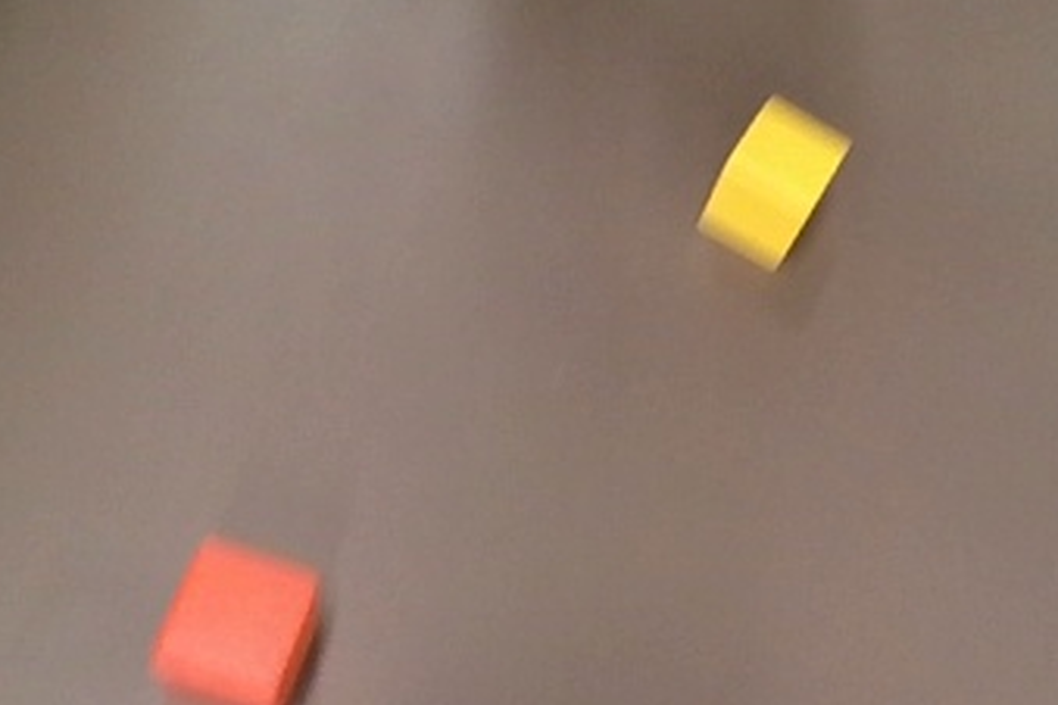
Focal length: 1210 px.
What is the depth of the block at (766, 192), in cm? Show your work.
Real span ≈ 7.6 cm
Edges: (735, 247), (810, 118)
Apparent span = √((810 − 735)² + (247 − 118)²) = 149 px
Distance = focal length × real span ÷ apparent span = 1210 × 7.6 ÷ 149 = 61.7 cm
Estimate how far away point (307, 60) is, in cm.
63.9
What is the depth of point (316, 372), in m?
0.57
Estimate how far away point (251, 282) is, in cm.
58.3
